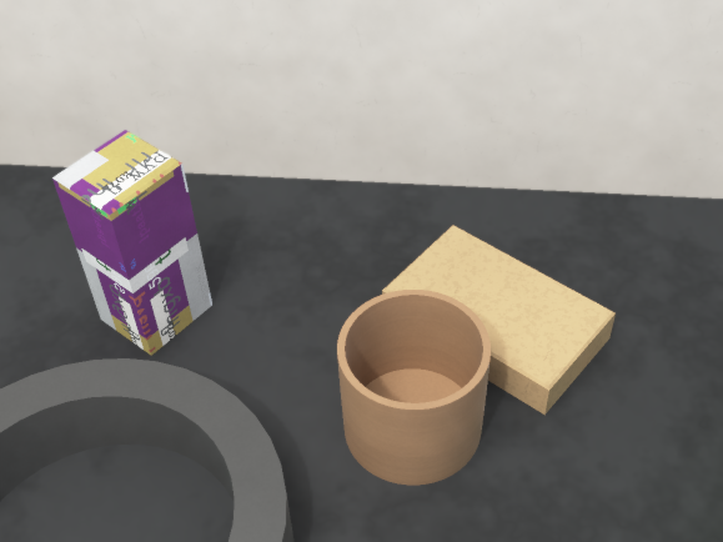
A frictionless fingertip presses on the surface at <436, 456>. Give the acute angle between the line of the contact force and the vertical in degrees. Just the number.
89

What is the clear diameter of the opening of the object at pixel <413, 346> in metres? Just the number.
0.038

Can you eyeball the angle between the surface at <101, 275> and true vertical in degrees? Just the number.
0

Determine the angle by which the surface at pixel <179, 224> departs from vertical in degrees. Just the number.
0

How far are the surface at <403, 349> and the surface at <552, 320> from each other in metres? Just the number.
0.047

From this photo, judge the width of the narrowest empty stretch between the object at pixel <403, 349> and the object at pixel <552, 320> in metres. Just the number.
0.007

